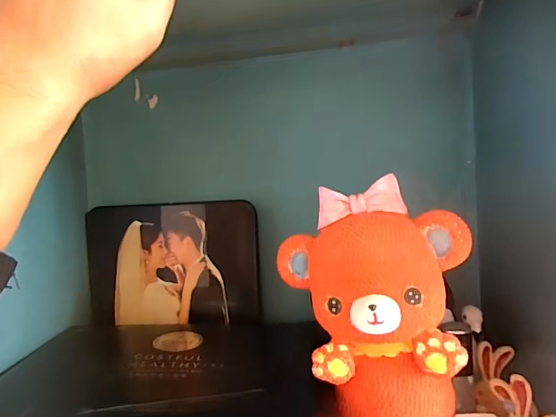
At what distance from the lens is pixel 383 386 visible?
0.337 metres

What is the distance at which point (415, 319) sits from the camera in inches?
12.43

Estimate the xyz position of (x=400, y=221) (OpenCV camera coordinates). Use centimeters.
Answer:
(9.6, 1.1, 34.0)

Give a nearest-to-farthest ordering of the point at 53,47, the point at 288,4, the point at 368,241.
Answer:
the point at 53,47, the point at 368,241, the point at 288,4

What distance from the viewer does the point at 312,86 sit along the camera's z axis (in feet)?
1.876

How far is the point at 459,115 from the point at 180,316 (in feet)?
1.469

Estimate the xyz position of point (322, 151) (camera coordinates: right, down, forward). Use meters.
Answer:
(0.059, -0.078, 0.583)

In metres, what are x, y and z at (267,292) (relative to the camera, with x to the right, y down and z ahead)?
(-0.016, 0.115, 0.565)

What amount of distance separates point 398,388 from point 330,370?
0.055 meters

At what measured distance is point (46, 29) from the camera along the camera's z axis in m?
0.197

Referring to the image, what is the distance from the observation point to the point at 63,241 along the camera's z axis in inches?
19.81

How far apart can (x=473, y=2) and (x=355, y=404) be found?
0.463 metres

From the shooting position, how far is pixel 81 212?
569 mm

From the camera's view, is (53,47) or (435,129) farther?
(435,129)

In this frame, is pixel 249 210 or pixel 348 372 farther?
pixel 249 210

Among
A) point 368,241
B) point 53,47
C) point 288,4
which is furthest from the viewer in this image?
point 288,4

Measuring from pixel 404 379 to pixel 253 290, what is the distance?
0.835 feet

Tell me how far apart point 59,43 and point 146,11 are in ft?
0.170

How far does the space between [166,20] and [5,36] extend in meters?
0.084

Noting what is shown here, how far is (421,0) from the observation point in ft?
1.726

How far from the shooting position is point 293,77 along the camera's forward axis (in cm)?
56.8

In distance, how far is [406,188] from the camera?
56.2cm
